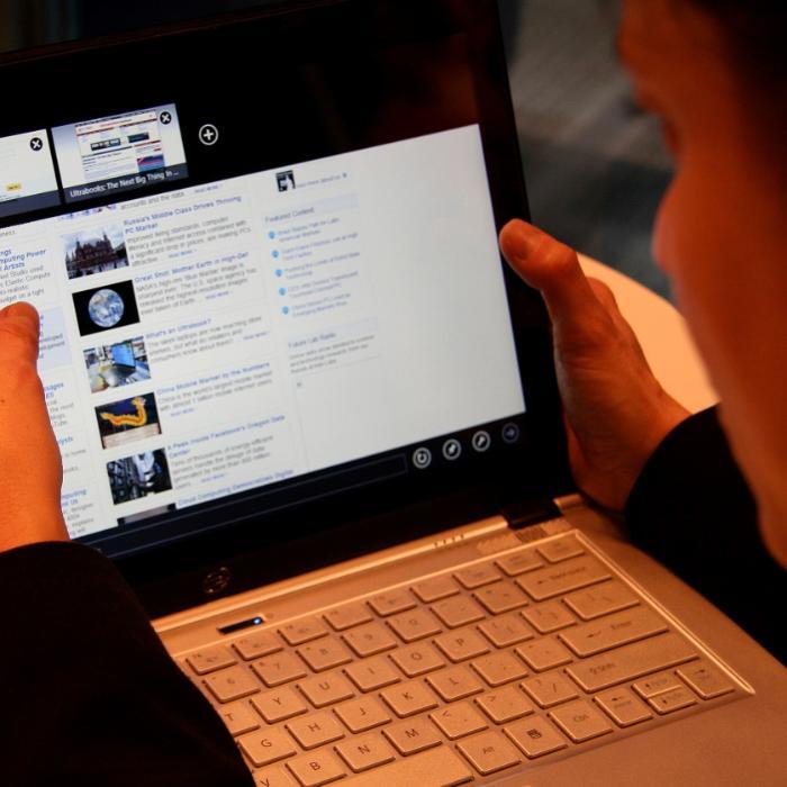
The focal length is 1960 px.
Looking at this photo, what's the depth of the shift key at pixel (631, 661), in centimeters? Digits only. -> 77.0
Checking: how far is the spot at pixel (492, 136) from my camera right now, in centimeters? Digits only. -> 82.8
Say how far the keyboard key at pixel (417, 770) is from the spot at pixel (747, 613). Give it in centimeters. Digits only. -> 18.0
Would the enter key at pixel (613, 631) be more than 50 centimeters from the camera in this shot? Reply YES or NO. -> YES.
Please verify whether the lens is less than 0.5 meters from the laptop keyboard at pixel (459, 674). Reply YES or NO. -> NO.
